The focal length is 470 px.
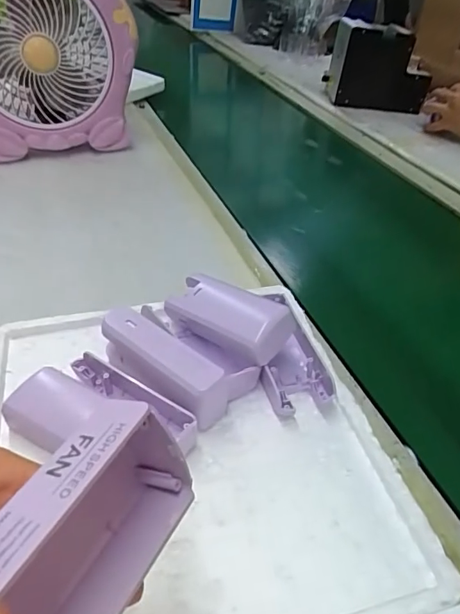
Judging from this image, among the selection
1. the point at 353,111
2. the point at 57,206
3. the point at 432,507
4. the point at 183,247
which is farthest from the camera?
the point at 353,111

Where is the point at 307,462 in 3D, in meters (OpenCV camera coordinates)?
(0.051, 0.103, 0.313)

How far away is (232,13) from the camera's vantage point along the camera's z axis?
5.067ft

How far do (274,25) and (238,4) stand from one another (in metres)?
0.202

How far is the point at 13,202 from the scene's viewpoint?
59.6cm

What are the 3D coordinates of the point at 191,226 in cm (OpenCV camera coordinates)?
(-4.5, -9.5, 55.8)

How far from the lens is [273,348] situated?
1.127 ft

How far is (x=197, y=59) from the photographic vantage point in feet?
4.907

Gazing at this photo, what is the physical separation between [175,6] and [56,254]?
1.703 metres

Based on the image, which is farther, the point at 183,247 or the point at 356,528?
the point at 183,247

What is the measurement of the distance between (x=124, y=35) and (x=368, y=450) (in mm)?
626

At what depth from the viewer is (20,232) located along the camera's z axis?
1.773ft

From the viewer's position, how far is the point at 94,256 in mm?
515

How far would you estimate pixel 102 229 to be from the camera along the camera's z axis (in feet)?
1.822

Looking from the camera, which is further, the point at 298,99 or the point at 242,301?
the point at 298,99

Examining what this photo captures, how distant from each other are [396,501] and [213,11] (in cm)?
157.0

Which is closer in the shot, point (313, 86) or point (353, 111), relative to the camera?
point (353, 111)

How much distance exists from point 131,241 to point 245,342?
0.269 meters

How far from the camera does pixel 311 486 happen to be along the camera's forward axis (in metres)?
0.299

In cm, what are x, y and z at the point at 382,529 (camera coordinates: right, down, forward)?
(9.0, 13.2, 27.9)

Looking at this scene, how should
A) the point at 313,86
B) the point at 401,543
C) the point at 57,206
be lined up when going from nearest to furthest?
the point at 401,543
the point at 57,206
the point at 313,86

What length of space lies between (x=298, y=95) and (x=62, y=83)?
21.66 inches

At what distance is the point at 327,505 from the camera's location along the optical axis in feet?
0.948
